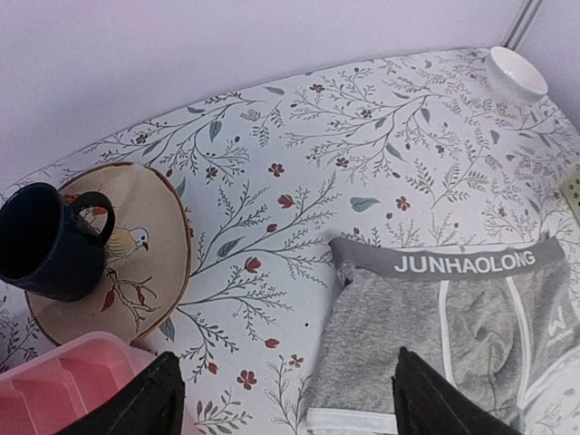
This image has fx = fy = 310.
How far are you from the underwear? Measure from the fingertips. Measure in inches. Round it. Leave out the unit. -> 11
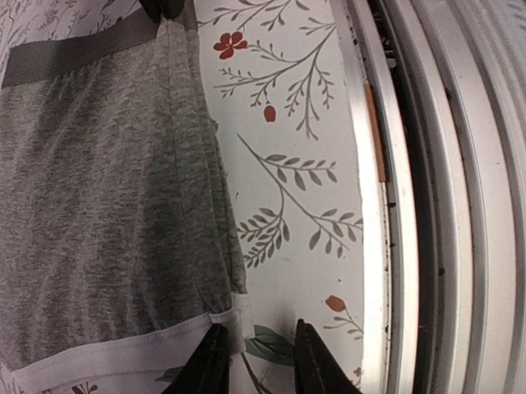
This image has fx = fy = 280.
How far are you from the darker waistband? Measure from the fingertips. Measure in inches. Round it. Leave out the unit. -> 9
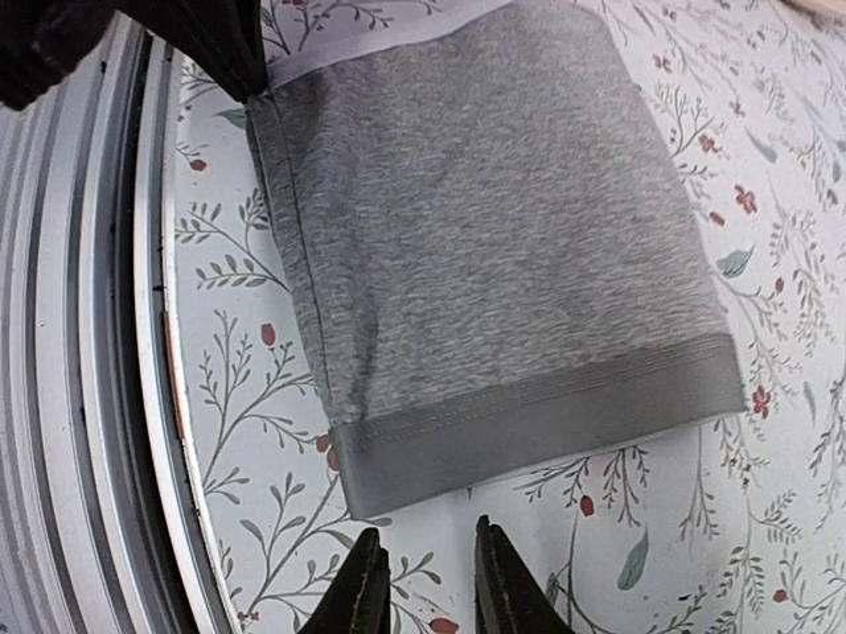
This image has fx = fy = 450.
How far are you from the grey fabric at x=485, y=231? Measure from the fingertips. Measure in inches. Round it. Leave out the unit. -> 5
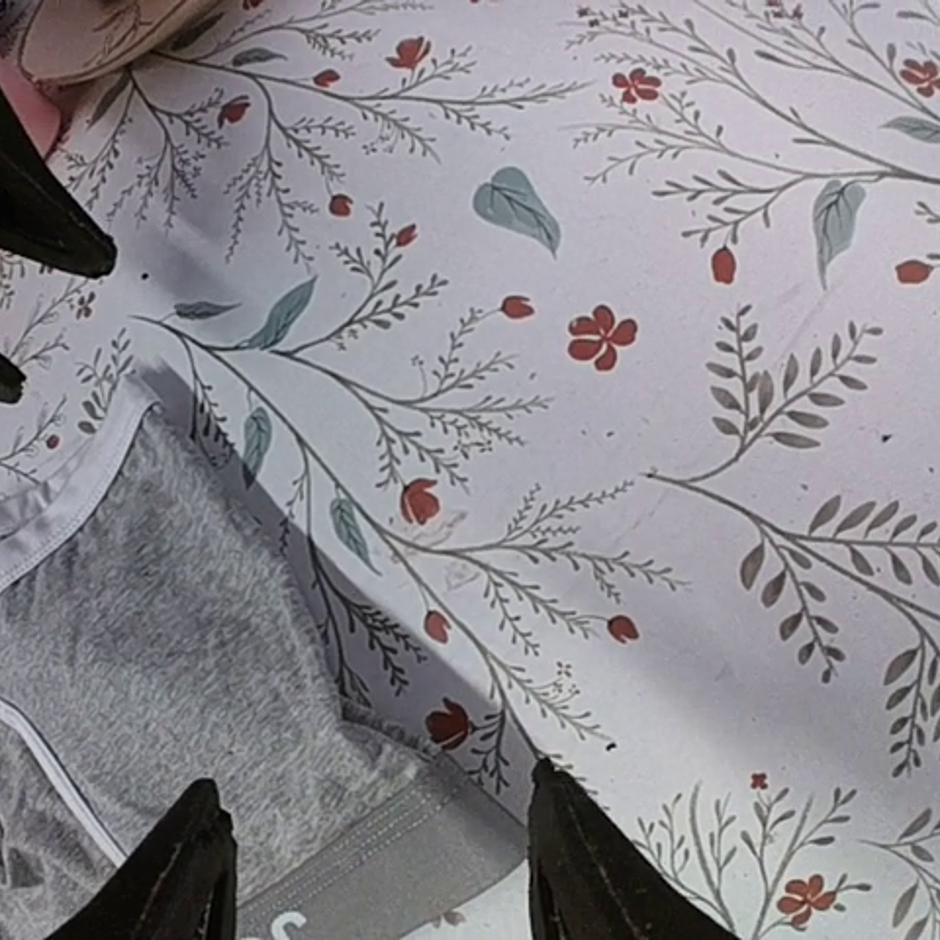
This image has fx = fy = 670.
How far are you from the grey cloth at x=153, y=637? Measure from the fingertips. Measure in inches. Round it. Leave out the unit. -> 5
